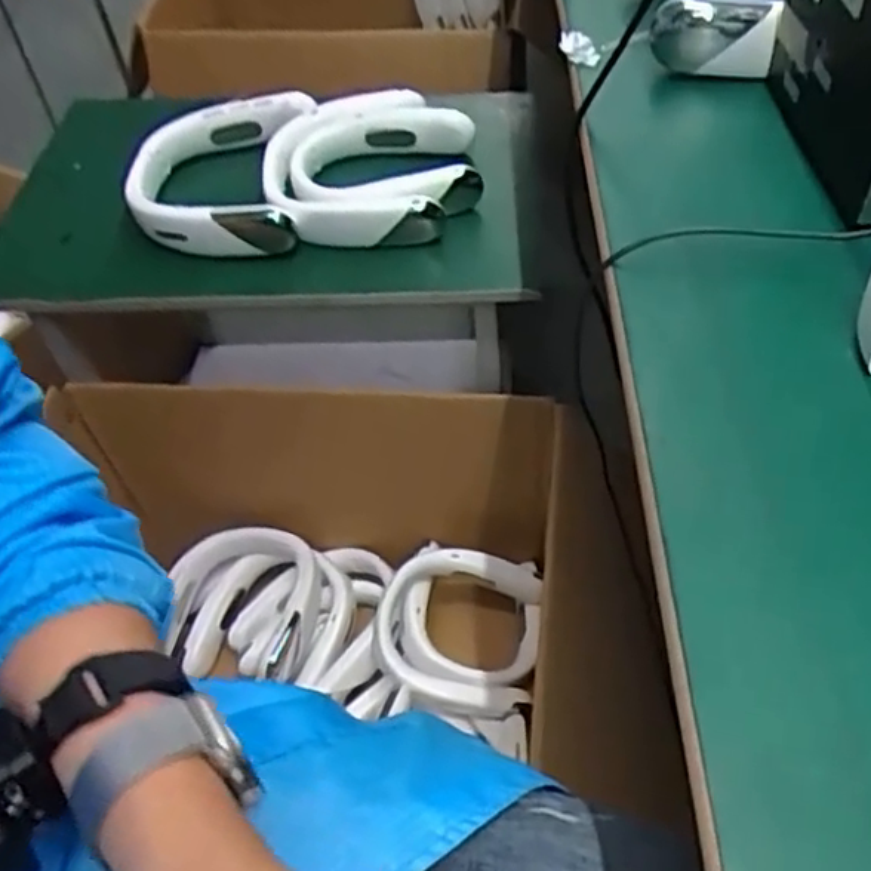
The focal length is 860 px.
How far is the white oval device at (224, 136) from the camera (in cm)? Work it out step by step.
Edges: (132, 216), (315, 103)
Real size ≈ 23.9 cm
Apparent size = √((315 - 132)² + (216 - 103)²) = 215 px
Depth = focal length · real size / apparent size = 860 · 23.9 / 215 = 95.6 cm
